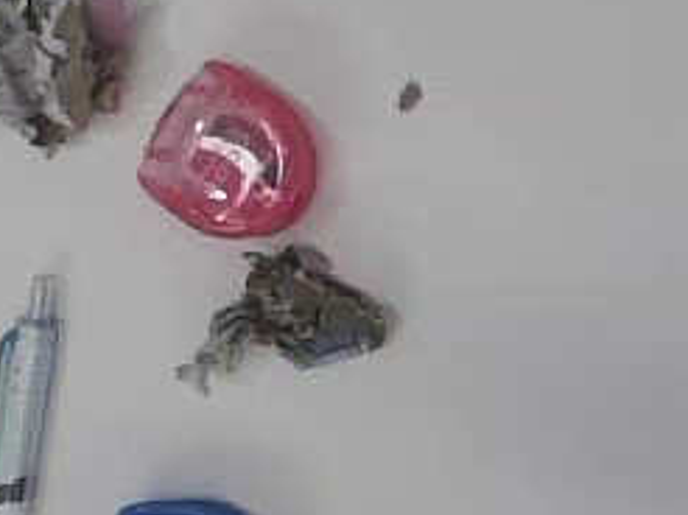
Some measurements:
- Compared to 0.72 inches, is the pink pencil sharpener @ <227, 166> wider? Yes or no?
- yes
- Looking at this photo, what's the depth of the pink pencil sharpener @ <227, 166> (inches)? No need to be exact. Don't use digits.
- thirteen inches
